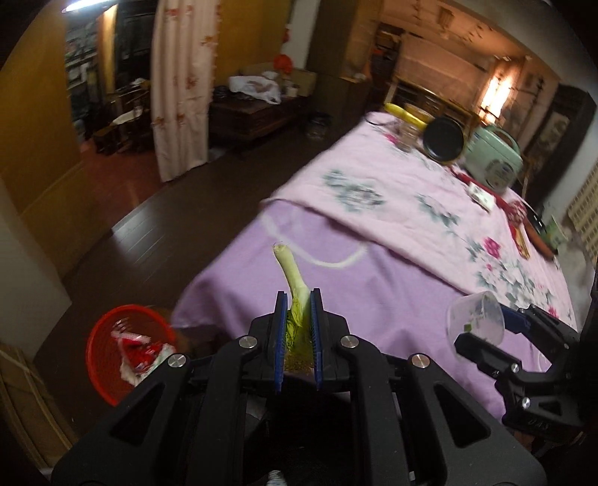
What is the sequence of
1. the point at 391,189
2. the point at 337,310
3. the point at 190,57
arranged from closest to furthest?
the point at 337,310 → the point at 391,189 → the point at 190,57

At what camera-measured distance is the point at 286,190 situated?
0.328 metres

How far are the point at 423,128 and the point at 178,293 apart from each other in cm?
119.6

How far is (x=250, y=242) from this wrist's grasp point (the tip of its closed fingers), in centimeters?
14.1

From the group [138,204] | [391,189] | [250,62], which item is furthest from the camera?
[250,62]

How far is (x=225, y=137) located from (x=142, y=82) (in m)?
1.965

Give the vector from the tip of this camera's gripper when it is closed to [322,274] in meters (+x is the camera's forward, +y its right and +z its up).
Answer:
(0.117, 0.025, -0.004)

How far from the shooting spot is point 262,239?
0.863 ft

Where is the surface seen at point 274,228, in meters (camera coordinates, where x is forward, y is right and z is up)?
(0.277, -0.030, 0.014)

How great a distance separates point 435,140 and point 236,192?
125.6 centimetres

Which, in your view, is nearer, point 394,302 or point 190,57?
point 394,302

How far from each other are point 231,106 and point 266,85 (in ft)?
1.136

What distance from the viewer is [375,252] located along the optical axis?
28.9 cm

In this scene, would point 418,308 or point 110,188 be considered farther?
point 110,188

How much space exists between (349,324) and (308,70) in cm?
258.8

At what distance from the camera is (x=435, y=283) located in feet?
0.905

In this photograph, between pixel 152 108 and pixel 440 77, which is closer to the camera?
pixel 152 108

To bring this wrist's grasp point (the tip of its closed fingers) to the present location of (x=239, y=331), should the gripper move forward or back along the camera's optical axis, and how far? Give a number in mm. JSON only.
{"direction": "forward", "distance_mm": 83}

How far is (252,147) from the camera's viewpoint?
6.363ft

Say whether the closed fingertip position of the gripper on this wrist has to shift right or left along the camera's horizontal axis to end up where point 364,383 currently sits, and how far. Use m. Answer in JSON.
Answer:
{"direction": "right", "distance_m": 0.019}

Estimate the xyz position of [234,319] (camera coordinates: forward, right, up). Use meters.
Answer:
(0.213, -0.065, -0.079)

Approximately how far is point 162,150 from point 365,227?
1.730 metres

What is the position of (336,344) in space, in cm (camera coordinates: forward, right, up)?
(7.4, 1.3, -3.6)

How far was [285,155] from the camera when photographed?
6.300ft

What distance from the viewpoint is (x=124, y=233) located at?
3.734 ft

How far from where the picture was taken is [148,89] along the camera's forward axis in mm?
1935

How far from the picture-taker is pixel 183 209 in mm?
1345
